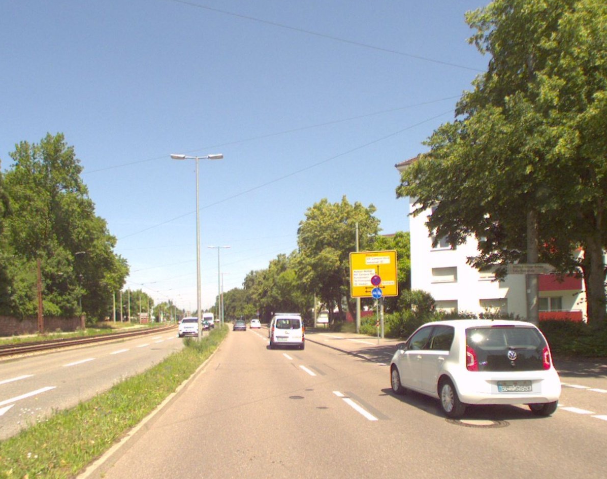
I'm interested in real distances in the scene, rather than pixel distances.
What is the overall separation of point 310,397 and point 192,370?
4.63m

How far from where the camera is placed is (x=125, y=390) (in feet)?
28.3

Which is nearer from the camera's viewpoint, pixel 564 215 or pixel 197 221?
pixel 564 215

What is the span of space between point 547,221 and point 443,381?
13.4 metres

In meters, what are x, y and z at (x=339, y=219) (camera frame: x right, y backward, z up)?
(3.26, -52.43, 1.79)

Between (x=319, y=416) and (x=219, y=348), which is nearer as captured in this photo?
(x=319, y=416)

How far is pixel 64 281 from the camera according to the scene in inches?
2331

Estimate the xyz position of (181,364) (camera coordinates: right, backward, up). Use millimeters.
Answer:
(-3489, -13194, -3434)

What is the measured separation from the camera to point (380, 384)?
434 inches

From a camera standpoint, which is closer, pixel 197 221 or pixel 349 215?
pixel 197 221

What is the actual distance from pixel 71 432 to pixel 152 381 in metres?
4.14

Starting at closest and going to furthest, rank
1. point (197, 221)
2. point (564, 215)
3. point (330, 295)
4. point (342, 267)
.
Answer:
1. point (564, 215)
2. point (197, 221)
3. point (342, 267)
4. point (330, 295)

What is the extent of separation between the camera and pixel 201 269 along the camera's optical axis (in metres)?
21.8

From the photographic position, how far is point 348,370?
14.1 metres

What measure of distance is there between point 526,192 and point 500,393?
11496 mm

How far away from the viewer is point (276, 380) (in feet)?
37.7

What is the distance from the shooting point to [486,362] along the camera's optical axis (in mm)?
6859

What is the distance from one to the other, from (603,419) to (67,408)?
25.5ft

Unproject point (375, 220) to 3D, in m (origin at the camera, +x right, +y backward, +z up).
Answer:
(6.51, -49.07, 1.53)

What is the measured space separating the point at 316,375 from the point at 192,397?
4.55 meters

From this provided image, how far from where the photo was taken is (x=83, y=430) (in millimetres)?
5135

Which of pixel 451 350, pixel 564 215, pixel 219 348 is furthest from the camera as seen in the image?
pixel 219 348

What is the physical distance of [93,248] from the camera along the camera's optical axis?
230 ft
